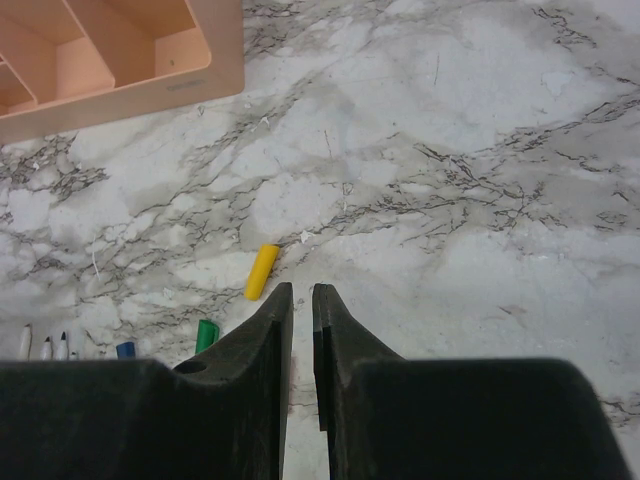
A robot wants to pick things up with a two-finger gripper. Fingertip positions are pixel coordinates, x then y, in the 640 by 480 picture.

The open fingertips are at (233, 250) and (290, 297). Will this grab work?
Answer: Yes

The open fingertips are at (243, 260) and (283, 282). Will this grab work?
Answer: Yes

